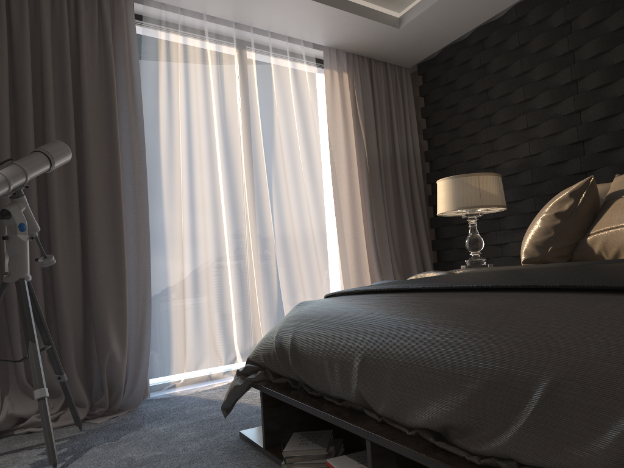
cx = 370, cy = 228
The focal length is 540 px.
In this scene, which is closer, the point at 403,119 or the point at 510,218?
the point at 510,218

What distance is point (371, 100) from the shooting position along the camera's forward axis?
456 cm

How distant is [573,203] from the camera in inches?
88.0

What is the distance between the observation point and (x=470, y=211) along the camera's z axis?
358cm

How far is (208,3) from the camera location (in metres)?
3.53

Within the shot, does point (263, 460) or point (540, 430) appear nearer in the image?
point (540, 430)

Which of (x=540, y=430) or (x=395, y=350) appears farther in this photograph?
(x=395, y=350)

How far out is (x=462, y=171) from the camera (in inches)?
172

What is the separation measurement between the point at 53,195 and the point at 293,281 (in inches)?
65.1

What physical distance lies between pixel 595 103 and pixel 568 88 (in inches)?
9.6

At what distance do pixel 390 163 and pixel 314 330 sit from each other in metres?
3.08

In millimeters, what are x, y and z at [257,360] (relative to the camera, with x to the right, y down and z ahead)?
(-461, 534, 2173)

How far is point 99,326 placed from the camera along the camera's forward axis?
287cm

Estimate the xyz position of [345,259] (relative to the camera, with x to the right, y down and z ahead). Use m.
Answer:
(-0.20, 0.25, 4.26)

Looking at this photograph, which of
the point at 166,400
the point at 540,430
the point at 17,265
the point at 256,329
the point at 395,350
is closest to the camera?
the point at 540,430

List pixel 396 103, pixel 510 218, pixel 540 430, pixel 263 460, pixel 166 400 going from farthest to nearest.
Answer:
pixel 396 103 > pixel 510 218 > pixel 166 400 > pixel 263 460 > pixel 540 430

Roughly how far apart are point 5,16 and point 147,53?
2.49ft

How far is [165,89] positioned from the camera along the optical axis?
138 inches

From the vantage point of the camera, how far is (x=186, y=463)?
6.63 feet

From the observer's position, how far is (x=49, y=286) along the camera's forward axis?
2.89 m

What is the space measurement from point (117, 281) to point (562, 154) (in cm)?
285

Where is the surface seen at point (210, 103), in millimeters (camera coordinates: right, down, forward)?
(-1083, -843, 3622)

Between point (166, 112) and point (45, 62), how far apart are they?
28.3 inches
